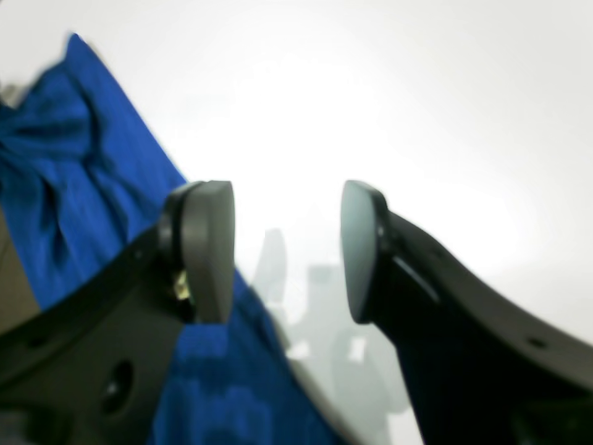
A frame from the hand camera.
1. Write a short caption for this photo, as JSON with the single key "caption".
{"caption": "Gripper fingers above fabric on a pale surface"}
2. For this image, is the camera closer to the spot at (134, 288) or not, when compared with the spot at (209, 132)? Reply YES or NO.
YES.
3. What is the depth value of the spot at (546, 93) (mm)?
168 mm.
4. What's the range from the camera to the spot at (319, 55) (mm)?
221 mm.
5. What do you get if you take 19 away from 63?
Taking 19 away from 63 leaves 44.
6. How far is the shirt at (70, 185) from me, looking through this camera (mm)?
282 mm.
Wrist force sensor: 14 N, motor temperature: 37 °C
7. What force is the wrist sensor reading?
The wrist force sensor reads 14 N.
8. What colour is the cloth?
Blue
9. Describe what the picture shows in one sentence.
Two dark gripper fingers reach in from the bottom of the view, over a plain white surface with a piece of crumpled blue fabric on the left.
